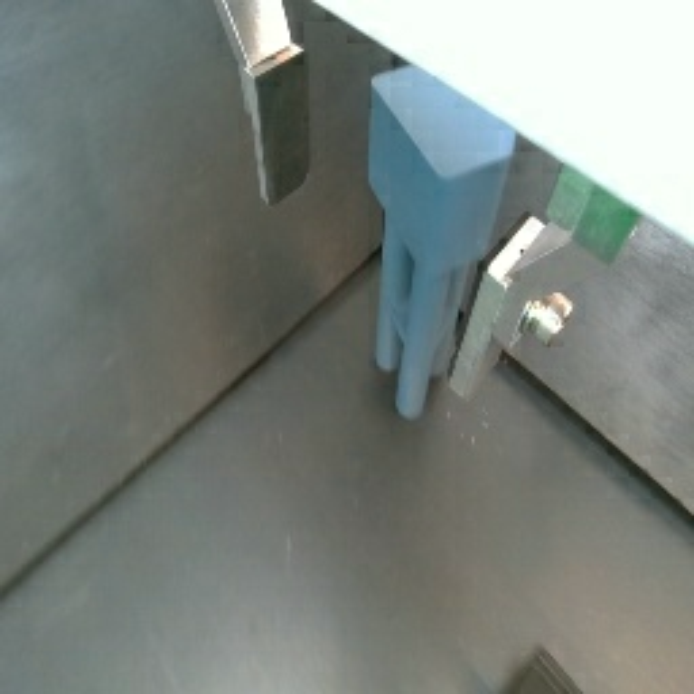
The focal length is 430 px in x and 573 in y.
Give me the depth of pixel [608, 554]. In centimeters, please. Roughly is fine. 24
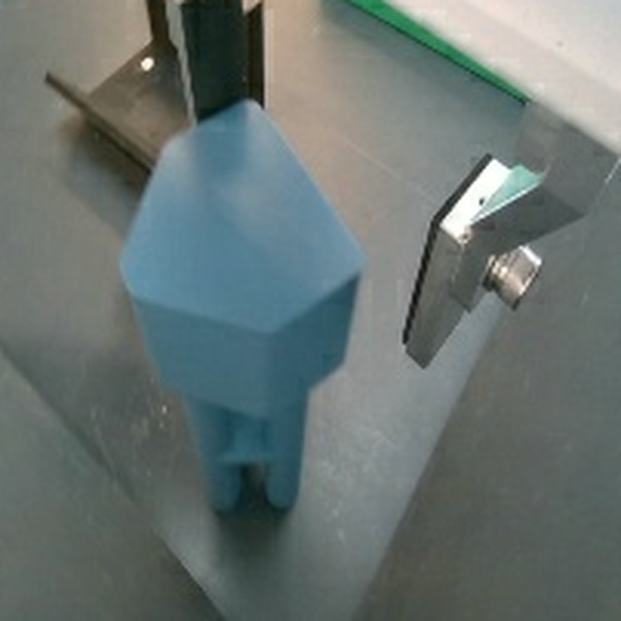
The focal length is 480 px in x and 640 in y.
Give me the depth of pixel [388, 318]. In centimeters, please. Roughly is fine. 31
